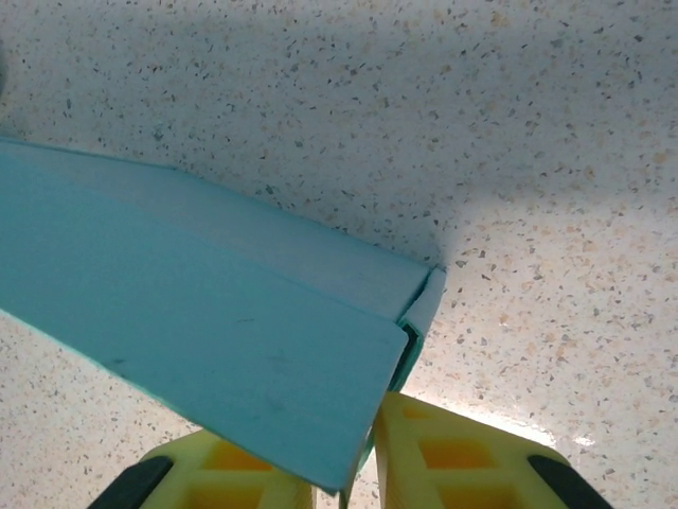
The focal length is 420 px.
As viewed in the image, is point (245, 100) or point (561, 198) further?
point (245, 100)

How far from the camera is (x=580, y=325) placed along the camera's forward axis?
0.171 metres

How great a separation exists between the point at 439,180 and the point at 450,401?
0.100 meters

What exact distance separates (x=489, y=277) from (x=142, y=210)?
5.42 inches

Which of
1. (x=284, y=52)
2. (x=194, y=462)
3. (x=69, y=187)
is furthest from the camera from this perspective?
(x=284, y=52)

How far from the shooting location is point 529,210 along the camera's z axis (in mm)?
172

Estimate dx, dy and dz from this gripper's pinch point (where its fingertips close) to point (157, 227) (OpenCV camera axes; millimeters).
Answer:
(-50, -43, 17)

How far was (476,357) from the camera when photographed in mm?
185

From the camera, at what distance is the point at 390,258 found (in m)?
0.181

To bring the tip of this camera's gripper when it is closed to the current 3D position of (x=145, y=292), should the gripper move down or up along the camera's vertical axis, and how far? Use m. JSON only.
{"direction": "up", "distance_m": 0.028}

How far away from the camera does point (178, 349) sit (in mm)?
76

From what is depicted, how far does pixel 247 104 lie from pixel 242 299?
0.463 feet

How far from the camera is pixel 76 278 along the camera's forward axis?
3.41 inches

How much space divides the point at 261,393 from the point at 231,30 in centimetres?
19.2

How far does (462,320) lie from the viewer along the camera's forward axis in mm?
185

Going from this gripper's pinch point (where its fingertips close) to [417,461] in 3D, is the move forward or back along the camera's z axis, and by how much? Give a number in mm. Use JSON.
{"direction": "back", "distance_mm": 31}

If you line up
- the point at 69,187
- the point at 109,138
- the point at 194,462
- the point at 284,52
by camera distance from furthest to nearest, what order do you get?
the point at 109,138 → the point at 284,52 → the point at 69,187 → the point at 194,462

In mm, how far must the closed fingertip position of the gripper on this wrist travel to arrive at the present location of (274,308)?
29

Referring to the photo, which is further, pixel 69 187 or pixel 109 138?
pixel 109 138

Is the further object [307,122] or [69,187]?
[307,122]

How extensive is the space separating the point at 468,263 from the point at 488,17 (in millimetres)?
102

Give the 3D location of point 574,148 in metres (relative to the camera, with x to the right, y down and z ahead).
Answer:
(0.093, -0.044, 0.164)

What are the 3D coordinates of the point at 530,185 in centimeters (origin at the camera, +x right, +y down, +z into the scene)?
(7.8, -3.0, 17.0)

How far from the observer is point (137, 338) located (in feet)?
0.252

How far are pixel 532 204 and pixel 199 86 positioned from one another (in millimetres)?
169

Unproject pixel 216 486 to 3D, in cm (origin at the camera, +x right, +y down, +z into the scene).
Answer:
(-1.8, 3.2, 5.8)

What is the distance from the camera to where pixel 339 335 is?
3.56 inches
